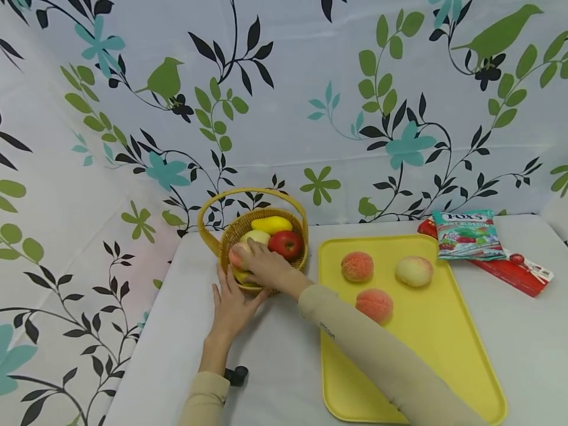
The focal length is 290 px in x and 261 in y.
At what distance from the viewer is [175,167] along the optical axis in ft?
2.330

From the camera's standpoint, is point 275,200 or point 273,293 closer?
point 273,293

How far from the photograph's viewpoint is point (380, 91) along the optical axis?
535 mm

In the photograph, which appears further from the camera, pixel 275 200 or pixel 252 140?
pixel 275 200

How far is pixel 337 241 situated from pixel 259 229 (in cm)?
21.7

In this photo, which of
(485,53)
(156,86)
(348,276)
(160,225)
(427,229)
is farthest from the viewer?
(160,225)

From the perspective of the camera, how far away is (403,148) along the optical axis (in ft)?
2.060

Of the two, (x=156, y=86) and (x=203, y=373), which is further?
(x=156, y=86)

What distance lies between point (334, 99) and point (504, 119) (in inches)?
13.32

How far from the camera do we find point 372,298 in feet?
1.881

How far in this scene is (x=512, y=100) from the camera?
20.60 inches

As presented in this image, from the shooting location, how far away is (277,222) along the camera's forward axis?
31.36 inches

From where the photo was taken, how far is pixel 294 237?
0.718 m

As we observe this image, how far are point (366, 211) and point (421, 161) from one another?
0.208m

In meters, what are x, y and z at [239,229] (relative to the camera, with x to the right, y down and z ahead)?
(-0.126, 0.054, 0.815)

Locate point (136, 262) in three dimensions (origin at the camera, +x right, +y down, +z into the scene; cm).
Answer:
(-35.9, 13.4, 70.3)

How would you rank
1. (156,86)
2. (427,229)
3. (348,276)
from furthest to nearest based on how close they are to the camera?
(427,229), (348,276), (156,86)

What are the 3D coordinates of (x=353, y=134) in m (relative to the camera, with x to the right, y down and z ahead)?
(0.149, -0.186, 0.607)

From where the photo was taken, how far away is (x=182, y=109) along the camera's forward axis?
59.2 centimetres

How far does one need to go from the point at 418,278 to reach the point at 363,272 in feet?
0.379

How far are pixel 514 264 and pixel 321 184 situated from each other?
470 millimetres

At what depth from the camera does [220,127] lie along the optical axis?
620 mm

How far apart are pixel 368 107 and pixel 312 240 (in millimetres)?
402
